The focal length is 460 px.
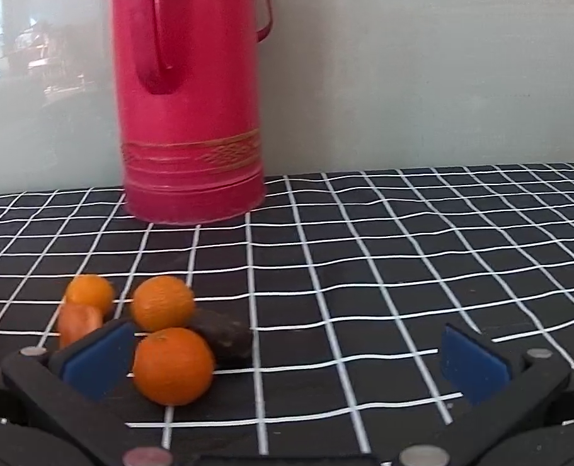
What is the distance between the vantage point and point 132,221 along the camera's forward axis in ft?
1.42

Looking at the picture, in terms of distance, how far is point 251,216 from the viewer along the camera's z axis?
440 mm

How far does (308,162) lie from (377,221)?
171 mm

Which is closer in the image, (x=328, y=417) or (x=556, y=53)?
(x=328, y=417)

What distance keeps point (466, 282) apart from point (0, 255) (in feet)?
1.29

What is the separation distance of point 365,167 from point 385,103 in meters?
0.08

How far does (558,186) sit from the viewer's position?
509mm

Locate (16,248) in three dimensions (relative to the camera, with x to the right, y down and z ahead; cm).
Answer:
(-24.7, 1.6, 37.8)

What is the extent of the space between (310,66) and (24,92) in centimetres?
35.2

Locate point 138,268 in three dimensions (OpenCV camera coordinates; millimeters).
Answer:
(-115, 28, 353)

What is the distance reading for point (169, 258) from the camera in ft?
1.20

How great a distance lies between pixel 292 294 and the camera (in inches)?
12.50

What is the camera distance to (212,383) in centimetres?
23.8

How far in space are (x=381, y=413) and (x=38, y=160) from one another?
506 mm

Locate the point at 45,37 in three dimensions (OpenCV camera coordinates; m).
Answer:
(-0.290, -0.231, 0.471)

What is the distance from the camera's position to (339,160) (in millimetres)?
571

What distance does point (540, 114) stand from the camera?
0.58m

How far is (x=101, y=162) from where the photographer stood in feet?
1.76

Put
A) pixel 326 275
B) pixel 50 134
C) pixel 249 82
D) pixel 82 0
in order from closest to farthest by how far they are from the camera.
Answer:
pixel 326 275 → pixel 249 82 → pixel 82 0 → pixel 50 134

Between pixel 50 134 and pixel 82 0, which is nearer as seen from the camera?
pixel 82 0

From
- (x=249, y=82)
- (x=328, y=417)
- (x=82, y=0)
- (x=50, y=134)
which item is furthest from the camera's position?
(x=50, y=134)

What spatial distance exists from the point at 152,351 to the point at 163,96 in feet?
0.80
